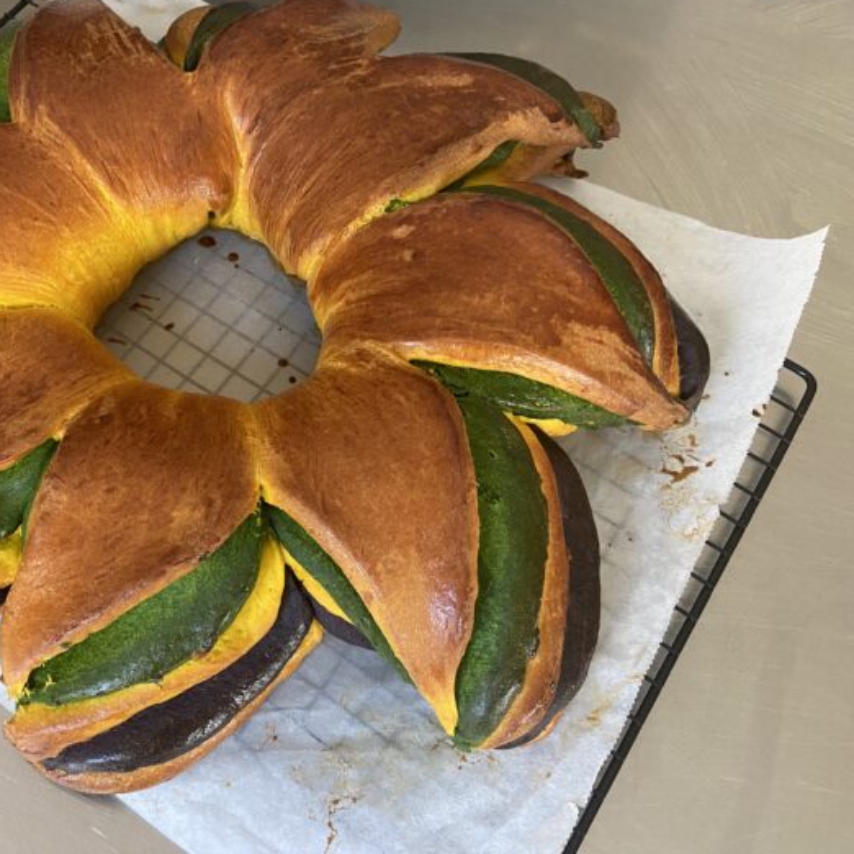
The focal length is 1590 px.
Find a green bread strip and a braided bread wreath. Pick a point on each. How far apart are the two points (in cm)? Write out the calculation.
Green bread strip: at (501, 571), depth ≈ 55.8 cm
Braided bread wreath: at (192, 481), depth ≈ 57.5 cm
Offset in the image plane ≈ 11.3 cm
Depth offset = 57.5 - 55.8 = 1.7 cm
Straight-line distance = √(offset in the image plane² + depth offset²) = √(11.3² + 1.7²) = 11.4 cm
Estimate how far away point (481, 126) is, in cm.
62.5
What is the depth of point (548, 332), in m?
0.58
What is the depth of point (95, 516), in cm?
57.1
